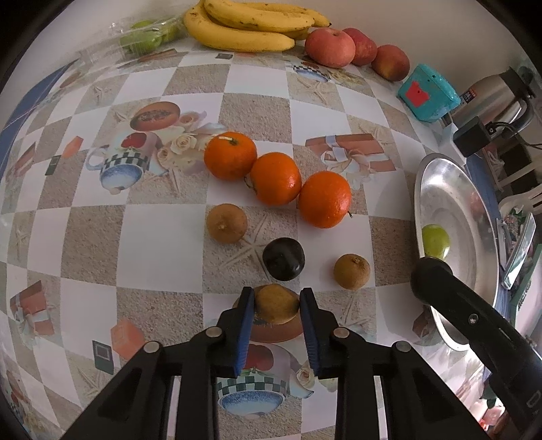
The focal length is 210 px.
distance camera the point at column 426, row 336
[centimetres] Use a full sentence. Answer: The depth of the point at column 426, row 336 is 15.4 cm.
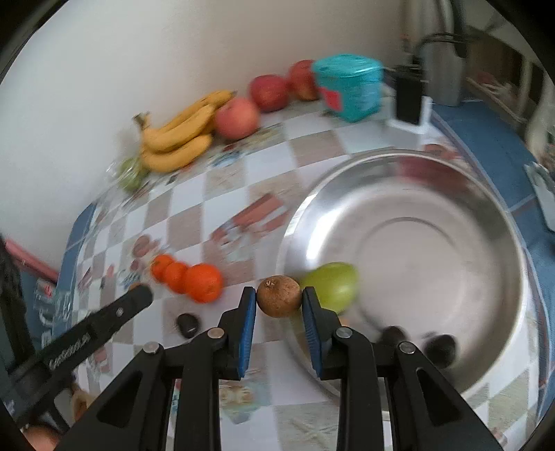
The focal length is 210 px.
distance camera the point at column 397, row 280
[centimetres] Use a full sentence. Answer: The depth of the point at column 397, row 280 is 16.0 cm.
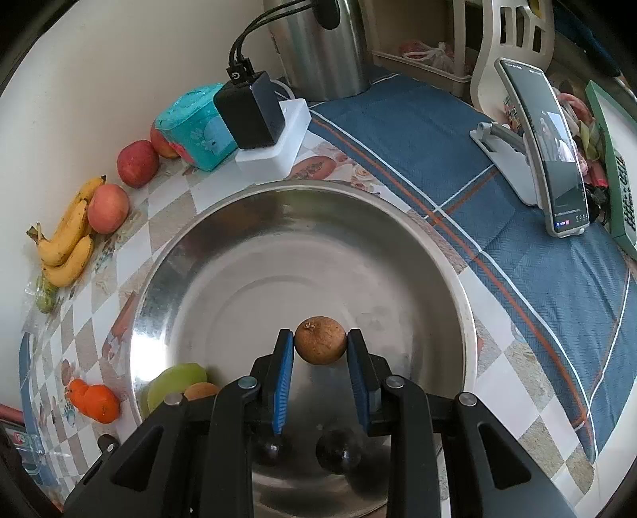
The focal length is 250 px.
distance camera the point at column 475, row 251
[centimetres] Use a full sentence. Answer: The depth of the point at column 475, row 251 is 15.0 cm.
